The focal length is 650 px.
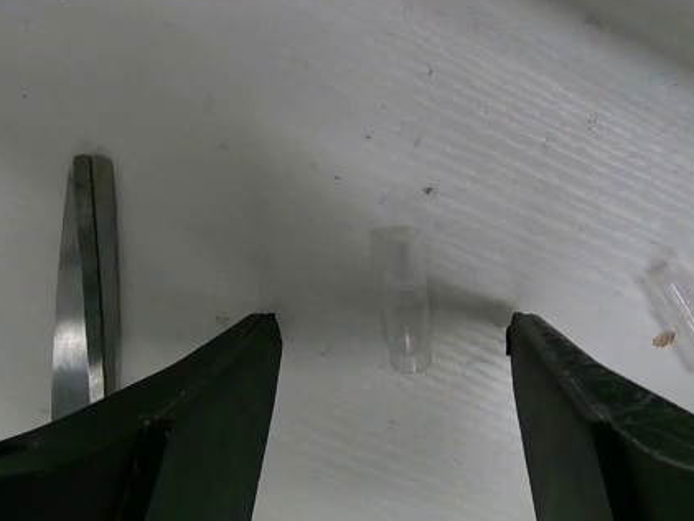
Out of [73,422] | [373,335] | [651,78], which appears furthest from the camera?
[373,335]

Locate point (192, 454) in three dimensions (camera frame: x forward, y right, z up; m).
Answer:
(0.095, -0.022, -0.028)

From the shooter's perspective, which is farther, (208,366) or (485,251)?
(485,251)

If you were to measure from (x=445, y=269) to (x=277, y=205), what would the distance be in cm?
4.1

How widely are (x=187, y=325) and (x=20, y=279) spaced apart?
1.48 inches

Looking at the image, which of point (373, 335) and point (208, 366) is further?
point (373, 335)

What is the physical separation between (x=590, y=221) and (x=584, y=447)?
75mm

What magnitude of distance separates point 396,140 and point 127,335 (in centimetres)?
7.8

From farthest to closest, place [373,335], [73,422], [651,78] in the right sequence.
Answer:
[373,335] > [651,78] > [73,422]

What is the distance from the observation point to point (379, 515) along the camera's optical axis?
0.175 meters

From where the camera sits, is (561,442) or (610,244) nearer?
(561,442)

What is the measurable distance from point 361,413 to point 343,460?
15 mm

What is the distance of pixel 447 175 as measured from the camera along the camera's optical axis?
0.458 feet

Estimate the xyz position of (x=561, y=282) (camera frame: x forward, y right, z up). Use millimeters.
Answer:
(148, 51, -5)

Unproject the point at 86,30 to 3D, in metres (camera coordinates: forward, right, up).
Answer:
(0.132, -0.051, 0.045)

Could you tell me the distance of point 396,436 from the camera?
165mm

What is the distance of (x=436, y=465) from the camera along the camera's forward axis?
0.168m

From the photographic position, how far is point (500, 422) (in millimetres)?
163

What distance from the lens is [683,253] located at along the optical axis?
0.144m

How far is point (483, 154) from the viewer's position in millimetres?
137

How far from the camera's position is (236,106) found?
13.6 cm

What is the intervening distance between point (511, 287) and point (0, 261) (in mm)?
115

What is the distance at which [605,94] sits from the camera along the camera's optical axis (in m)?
0.132
